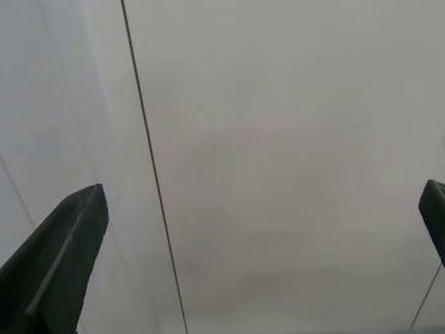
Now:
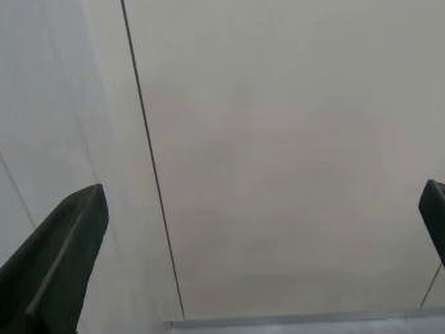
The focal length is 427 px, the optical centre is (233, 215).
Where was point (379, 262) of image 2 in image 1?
[370, 288]
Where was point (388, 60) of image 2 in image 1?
[375, 116]
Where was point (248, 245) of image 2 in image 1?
[248, 273]
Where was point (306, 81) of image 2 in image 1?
[300, 134]
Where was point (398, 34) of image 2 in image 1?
[384, 95]
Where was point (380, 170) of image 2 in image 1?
[370, 208]
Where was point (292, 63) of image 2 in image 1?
[288, 119]
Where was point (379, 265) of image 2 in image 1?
[370, 290]
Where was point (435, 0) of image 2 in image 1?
[416, 67]
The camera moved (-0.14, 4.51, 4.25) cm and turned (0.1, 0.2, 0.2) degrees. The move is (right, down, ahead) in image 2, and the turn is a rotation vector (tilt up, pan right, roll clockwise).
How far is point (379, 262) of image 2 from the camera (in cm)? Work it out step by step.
Same point in image 1: (370, 288)
Lens distortion: small
With the camera's turn undone = (370, 288) rotated by (-0.1, -0.2, -0.2) degrees = (369, 288)
Parallax in y = 288 − 262 = 26 px
Pixels from centre = 288 − 215 = 73 px
Depth = (focal length × move down − pixels from centre × move ahead) / parallax = (427 × 4.51 − 73 × 4.25) / 26 = (1925.77 − 310.25) / 26 = 1615.52 / 26 = 62.1 cm
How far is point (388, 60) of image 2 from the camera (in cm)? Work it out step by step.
Same point in image 1: (375, 116)
Lens distortion: small
With the camera's turn undone = (375, 116) rotated by (-0.1, -0.2, -0.2) degrees = (373, 116)
Parallax in y = 116 − 60 = 56 px
Pixels from centre = 116 − 215 = -99 px
Depth = (focal length × move down − pixels from centre × move ahead) / parallax = (427 × 4.51 − (-99) × 4.25) / 56 = (1925.77 − (-420.75)) / 56 = 2346.52 / 56 = 41.9 cm
